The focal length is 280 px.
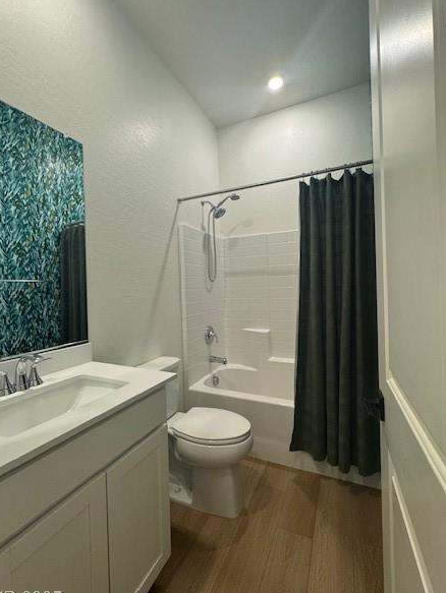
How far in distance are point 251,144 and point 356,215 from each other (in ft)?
4.85

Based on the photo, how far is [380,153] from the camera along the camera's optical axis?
2.41 feet

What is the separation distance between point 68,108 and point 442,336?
5.41ft

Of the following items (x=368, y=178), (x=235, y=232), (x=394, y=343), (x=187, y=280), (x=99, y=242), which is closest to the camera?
(x=394, y=343)

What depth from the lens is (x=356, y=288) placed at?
1.68 metres

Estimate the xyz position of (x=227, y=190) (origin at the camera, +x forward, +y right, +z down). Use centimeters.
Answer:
(210, 3, -82)

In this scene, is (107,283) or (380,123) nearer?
(380,123)

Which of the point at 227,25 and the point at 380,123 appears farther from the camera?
the point at 227,25

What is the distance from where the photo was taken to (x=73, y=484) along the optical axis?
0.75 metres

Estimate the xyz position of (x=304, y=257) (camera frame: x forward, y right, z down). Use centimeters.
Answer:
(188, 56, -27)

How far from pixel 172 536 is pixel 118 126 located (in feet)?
7.21

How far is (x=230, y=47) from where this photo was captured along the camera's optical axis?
1815mm

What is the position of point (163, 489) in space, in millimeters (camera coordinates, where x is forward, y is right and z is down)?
(1112, -236, 763)

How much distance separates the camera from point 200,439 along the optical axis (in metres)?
1.46

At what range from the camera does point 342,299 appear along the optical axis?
1.72 m

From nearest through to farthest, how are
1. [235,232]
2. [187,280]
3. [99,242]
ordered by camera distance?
[99,242] → [187,280] → [235,232]

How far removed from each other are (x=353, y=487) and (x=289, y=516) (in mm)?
485

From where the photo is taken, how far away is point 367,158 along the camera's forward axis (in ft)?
7.56

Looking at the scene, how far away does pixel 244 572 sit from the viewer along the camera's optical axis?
1.22 m

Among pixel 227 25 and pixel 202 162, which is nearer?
pixel 227 25

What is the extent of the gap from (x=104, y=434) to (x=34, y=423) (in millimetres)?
349

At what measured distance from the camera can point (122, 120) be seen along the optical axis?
1.57m

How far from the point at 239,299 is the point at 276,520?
1713mm
